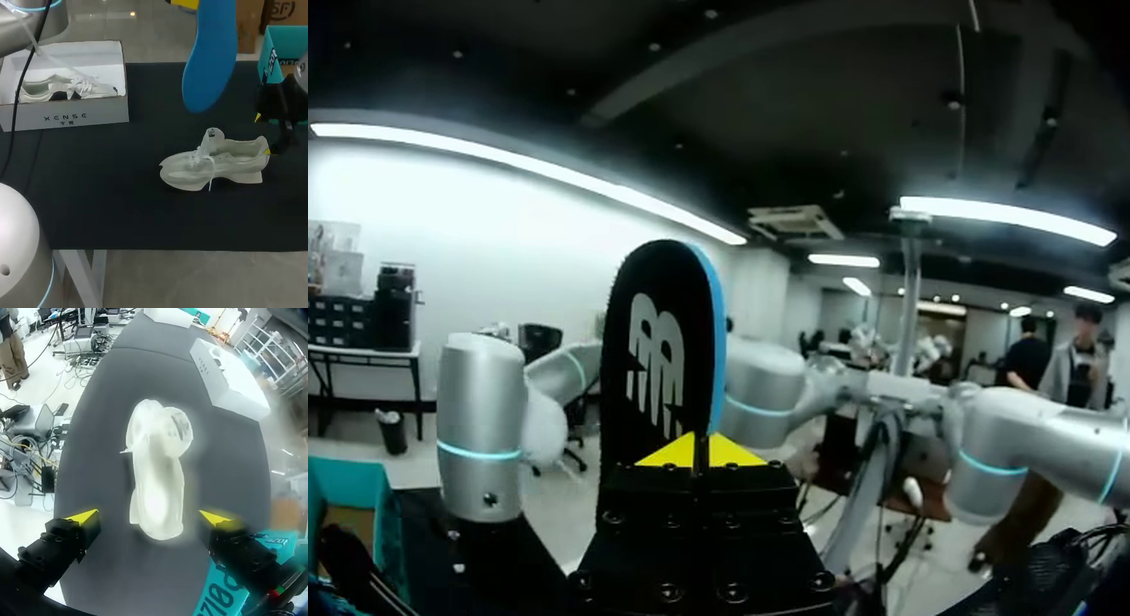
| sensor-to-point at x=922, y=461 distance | 3ft |
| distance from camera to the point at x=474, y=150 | 6ft |
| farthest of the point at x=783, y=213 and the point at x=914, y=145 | the point at x=783, y=213 |
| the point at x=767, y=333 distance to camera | 18ft |
